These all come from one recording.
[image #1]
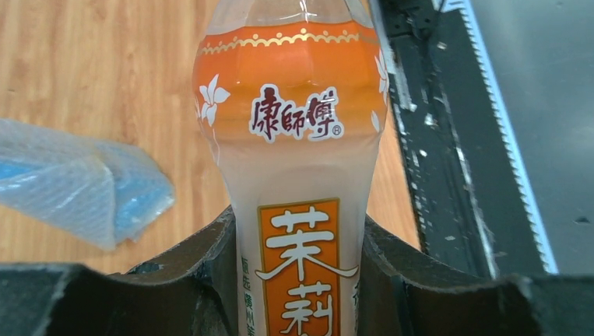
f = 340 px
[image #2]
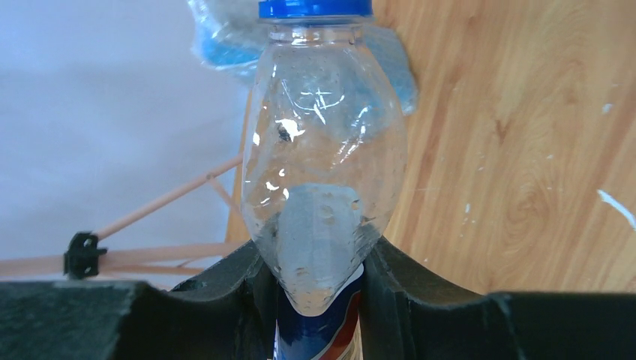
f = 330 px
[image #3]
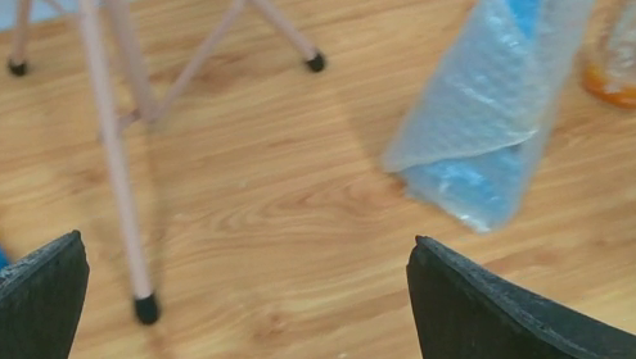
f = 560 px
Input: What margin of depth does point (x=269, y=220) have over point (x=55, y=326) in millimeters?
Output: 363 millimetres, approximately.
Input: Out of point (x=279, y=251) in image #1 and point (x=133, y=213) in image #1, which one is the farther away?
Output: Point (x=133, y=213) in image #1.
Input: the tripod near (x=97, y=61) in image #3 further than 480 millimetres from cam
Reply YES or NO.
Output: NO.
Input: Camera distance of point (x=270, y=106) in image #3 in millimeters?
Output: Close to 552 millimetres.
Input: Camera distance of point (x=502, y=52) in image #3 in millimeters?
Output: It's roughly 378 millimetres from the lens.
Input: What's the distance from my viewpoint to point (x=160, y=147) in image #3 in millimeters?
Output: Looks like 520 millimetres.
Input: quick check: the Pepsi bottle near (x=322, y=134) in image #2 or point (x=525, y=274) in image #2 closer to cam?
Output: The Pepsi bottle near (x=322, y=134) in image #2, it seems.
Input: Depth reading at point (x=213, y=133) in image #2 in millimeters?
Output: The depth is 657 millimetres.
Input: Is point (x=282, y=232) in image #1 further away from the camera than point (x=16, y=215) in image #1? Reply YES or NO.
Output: NO.
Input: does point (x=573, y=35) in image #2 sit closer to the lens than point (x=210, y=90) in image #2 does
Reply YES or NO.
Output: YES.
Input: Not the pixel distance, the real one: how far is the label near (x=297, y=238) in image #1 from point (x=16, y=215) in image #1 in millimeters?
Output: About 558 millimetres, straight-line.
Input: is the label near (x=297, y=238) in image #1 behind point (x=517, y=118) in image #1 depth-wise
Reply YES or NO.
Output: NO.
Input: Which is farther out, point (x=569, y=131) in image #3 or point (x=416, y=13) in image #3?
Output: Point (x=416, y=13) in image #3 sits farther back.
